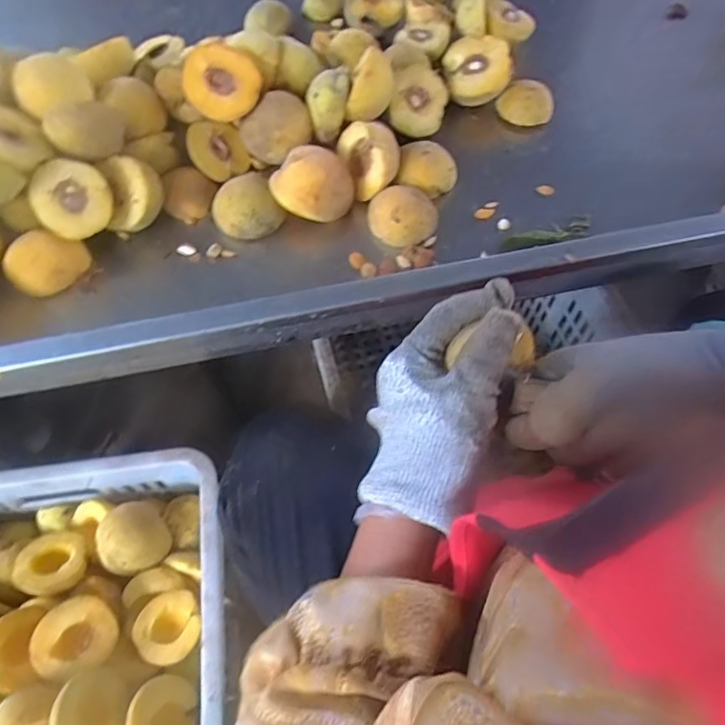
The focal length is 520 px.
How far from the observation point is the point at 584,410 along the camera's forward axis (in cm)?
27.1

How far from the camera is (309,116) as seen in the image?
52.0 cm

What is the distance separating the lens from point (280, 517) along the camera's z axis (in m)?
0.403

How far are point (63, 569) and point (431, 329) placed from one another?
1.502 feet

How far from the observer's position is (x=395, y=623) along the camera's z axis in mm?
233

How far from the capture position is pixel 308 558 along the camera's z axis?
14.99 inches

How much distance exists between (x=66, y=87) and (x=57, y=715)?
0.533 m

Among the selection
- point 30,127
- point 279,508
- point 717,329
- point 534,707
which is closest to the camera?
point 534,707

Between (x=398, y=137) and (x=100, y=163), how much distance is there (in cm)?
27.2

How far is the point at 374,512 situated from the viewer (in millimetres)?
278

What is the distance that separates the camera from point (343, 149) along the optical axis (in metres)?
0.516

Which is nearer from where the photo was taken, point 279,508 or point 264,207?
point 279,508

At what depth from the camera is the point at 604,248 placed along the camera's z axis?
16.90 inches

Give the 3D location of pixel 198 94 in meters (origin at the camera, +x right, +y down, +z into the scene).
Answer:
(-0.153, -0.251, 0.491)

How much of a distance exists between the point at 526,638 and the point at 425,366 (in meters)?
0.145

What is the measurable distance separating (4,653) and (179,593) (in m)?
0.147

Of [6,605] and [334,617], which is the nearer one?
[334,617]

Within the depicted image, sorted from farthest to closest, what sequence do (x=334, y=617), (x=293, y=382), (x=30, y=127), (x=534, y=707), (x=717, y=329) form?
(x=293, y=382) → (x=30, y=127) → (x=717, y=329) → (x=334, y=617) → (x=534, y=707)

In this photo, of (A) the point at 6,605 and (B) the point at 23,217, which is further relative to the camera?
(A) the point at 6,605

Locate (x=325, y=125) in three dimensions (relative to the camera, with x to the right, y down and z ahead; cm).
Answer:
(-3.7, -23.6, 52.3)

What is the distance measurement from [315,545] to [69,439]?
1.974ft

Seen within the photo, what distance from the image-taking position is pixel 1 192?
1.399 ft

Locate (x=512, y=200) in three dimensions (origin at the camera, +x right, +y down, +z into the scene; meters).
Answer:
(0.180, -0.193, 0.627)
